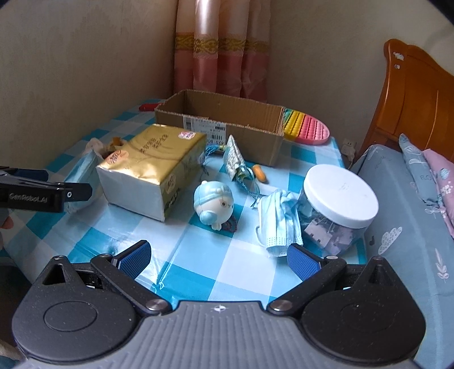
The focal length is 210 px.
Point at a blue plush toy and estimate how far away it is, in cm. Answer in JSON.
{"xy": [214, 204], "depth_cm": 22.6}
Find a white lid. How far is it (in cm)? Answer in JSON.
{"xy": [339, 199], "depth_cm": 20.3}
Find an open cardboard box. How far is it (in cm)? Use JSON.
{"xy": [227, 125], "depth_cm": 32.5}
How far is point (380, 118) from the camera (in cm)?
77.5
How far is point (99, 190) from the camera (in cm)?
27.9
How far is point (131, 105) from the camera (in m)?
0.53
